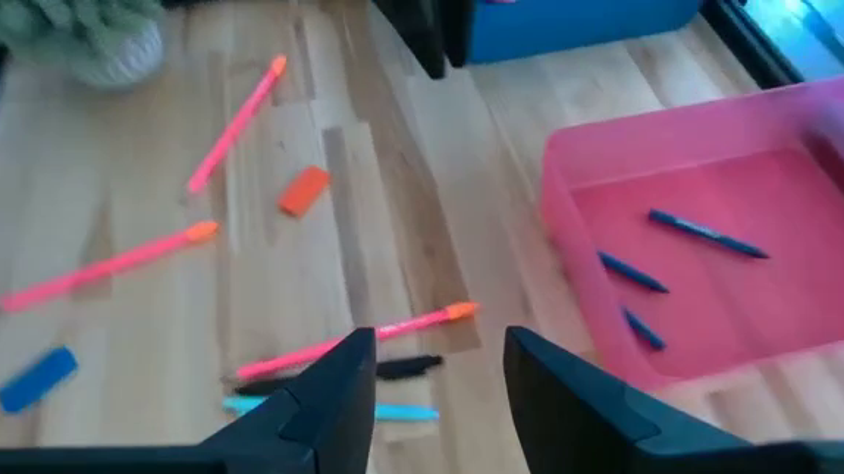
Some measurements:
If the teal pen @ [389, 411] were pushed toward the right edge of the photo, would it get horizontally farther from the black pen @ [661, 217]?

no

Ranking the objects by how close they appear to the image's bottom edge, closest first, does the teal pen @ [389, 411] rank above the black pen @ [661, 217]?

yes

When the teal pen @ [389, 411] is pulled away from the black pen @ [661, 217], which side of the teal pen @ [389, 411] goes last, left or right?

right

